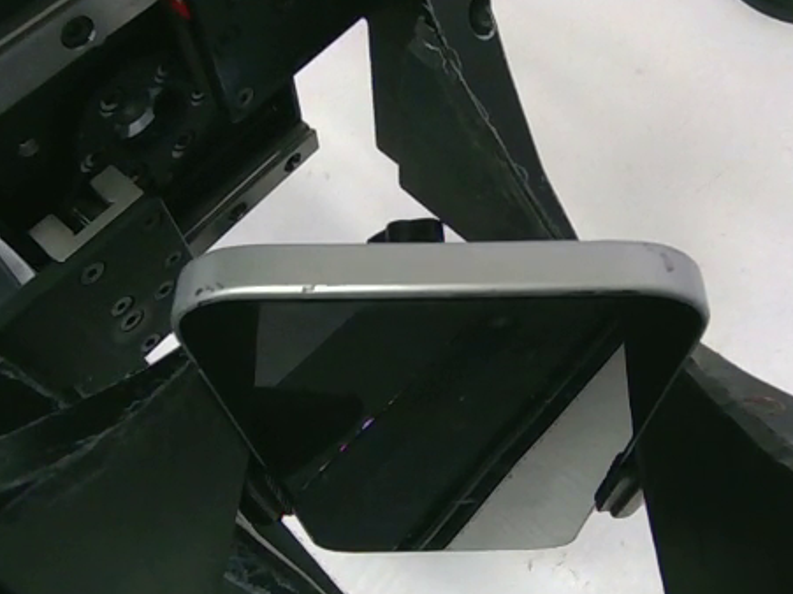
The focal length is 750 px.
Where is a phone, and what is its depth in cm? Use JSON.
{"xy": [440, 375], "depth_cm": 10.7}
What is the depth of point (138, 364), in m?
0.18
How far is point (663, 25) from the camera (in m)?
0.44
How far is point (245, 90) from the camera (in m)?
0.16
